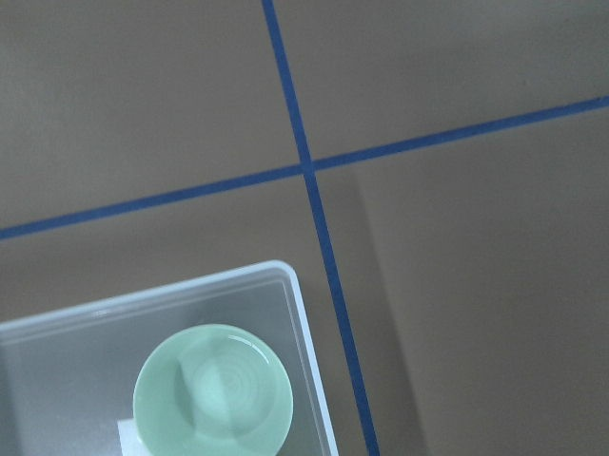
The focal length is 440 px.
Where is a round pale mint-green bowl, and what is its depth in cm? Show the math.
Location: (212, 394)
Edges: (134, 389), (290, 389)
Span in pixels = 290 − 134 = 156 px
Real span ≈ 12.1 cm
Distance from the camera = focal length × real span ÷ span in pixels = 440 × 12.1 ÷ 156 = 34.1 cm
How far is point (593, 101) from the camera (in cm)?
39.7
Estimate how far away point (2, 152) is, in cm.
40.3
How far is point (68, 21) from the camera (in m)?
0.42
